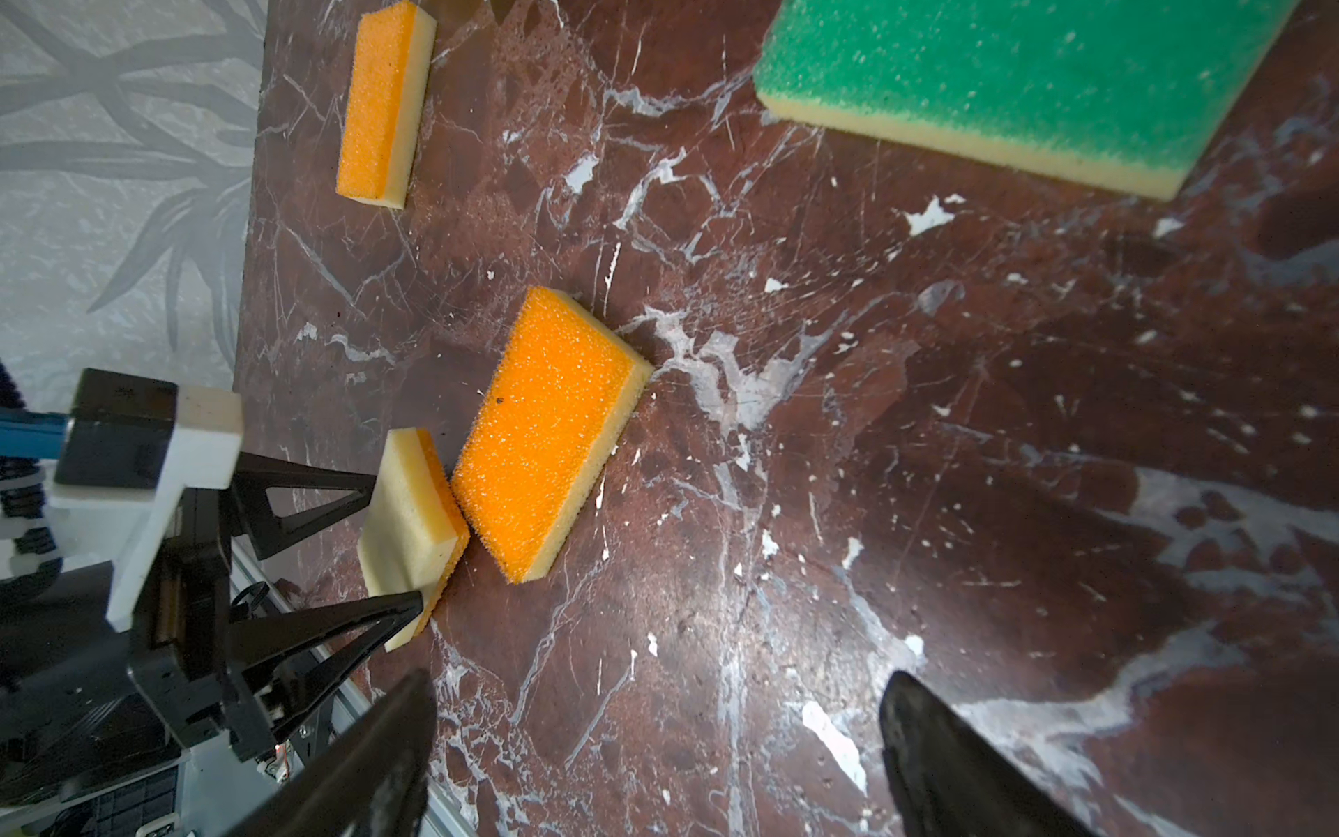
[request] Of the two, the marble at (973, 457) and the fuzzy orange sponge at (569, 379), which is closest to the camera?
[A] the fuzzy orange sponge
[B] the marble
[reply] B
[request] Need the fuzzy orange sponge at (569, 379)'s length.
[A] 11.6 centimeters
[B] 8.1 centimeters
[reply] A
